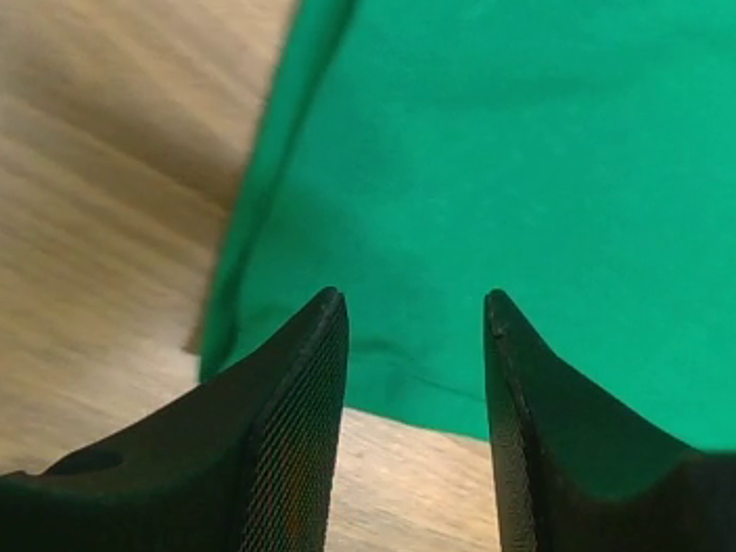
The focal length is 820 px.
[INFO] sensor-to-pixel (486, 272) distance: 191 millimeters.
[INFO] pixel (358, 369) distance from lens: 188 millimeters.
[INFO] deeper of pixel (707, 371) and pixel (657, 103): Pixel (707, 371).
